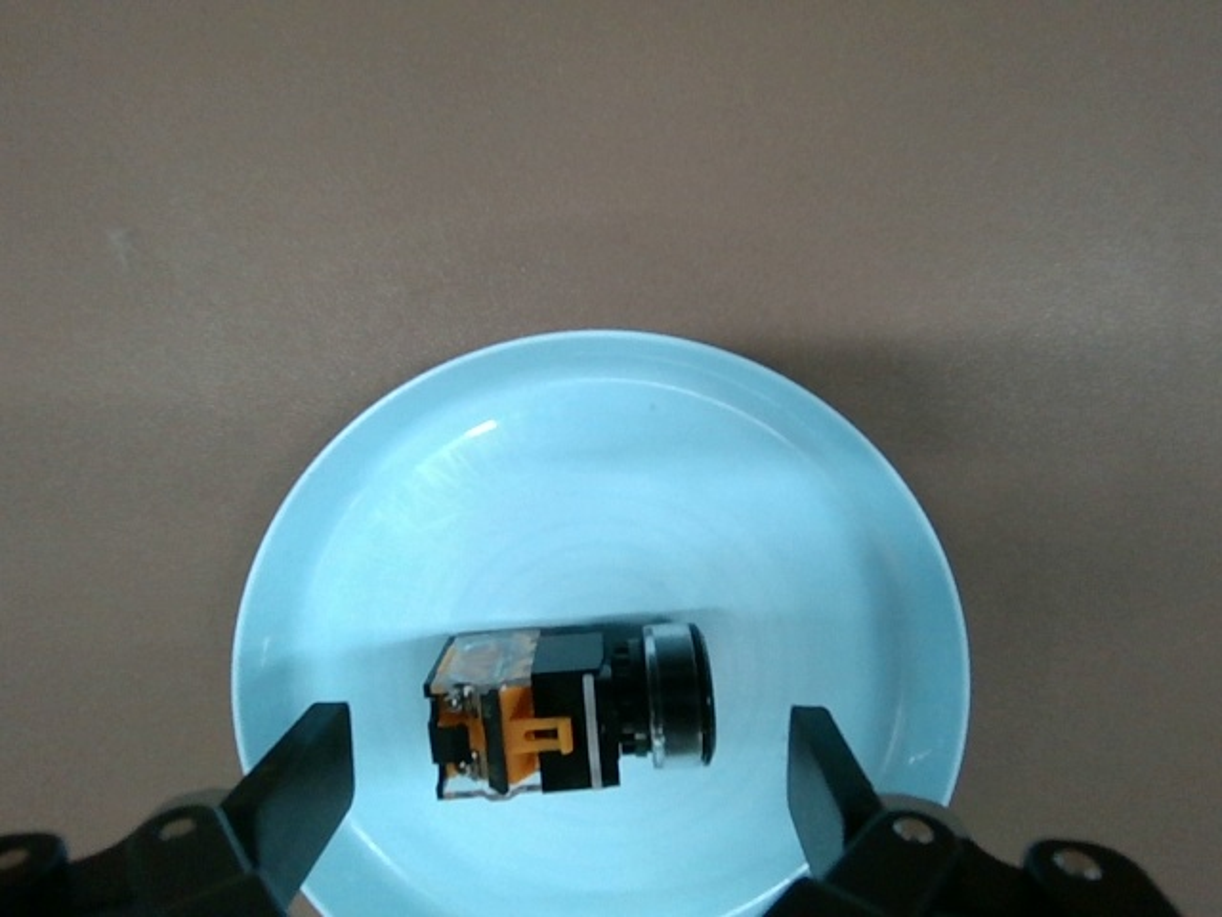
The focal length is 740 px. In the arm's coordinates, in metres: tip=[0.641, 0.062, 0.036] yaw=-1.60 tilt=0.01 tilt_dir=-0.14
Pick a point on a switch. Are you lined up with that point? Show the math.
Switch: pixel (569, 711)
Spot straight below the gripper: (570, 744)
Offset right in the image: about 0.000 m
Offset up in the image: about 0.007 m
Image right, in the arm's axes = (cos(yaw), sin(yaw)) = (cos(-1.60), sin(-1.60)) = (-0.029, -1.000)
Image up, in the arm's axes = (-sin(yaw), cos(yaw)) = (1.000, -0.029)
Move = offset right * image right + offset up * image up = 0.000 * (-0.029, -1.000) + 0.007 * (1.000, -0.029) = (0.007, 0.000) m
Target = tip + move = (0.641, 0.062) + (0.007, 0.000) = (0.648, 0.062) m
Length of the move = sqrt(0.007^2 + 0.000^2) = 0.007 m
Lined up (within 0.02 m)? 0.007 < 0.02, so yes
